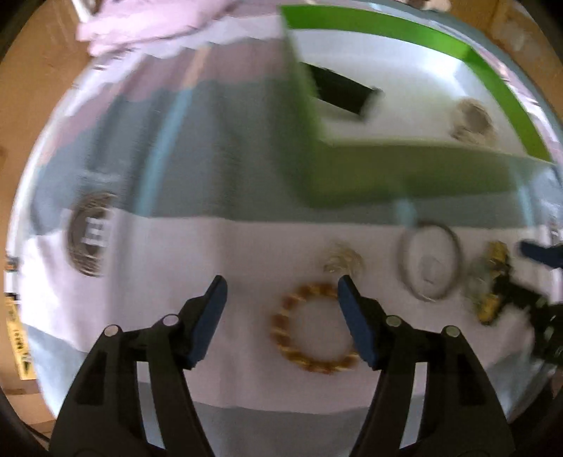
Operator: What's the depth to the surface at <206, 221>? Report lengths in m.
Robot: 0.14 m.
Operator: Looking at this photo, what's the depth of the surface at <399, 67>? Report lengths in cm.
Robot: 19 cm.
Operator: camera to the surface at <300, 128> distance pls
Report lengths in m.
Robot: 0.17 m.
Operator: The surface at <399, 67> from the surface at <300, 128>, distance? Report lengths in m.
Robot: 0.19 m.
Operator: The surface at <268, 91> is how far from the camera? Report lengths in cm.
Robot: 18 cm.
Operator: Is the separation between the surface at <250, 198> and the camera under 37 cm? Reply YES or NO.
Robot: YES.
